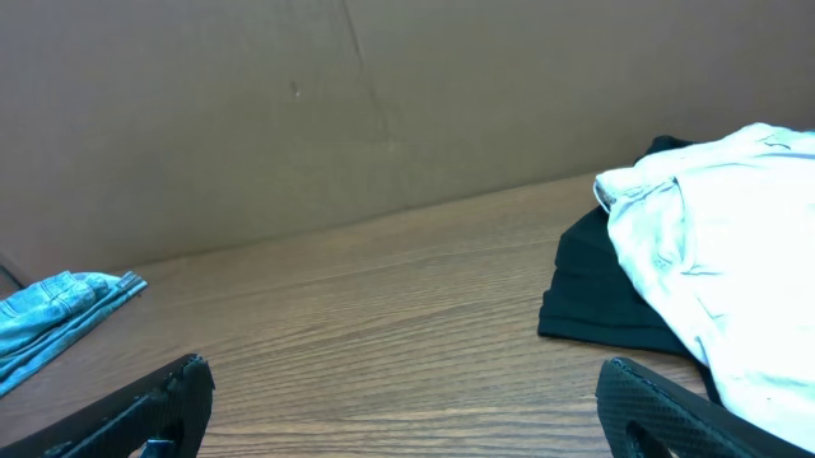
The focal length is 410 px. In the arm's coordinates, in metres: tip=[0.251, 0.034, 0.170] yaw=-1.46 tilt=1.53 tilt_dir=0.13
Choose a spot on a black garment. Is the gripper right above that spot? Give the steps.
Black garment: pixel (595, 311)
Where the gripper would land: below the image
Gap right in the image ≈ 0.111 m
Gap up in the image ≈ 0.202 m
Image right, in the arm's axes = (cos(yaw), sin(yaw)) = (cos(-1.46), sin(-1.46)) = (0.111, -0.994)
Image up, in the arm's axes = (-sin(yaw), cos(yaw)) = (0.994, 0.111)
Move = gap right · image right + gap up · image up = 0.111 · (0.111, -0.994) + 0.202 · (0.994, 0.111) = (0.213, -0.088) m
Target = tip + move = (0.251, 0.034) + (0.213, -0.088) = (0.464, -0.054) m
Length of the move = √(0.213² + (-0.088)²) = 0.230 m
Lined up (within 0.02 m)? 0.230 ≥ 0.02, so no
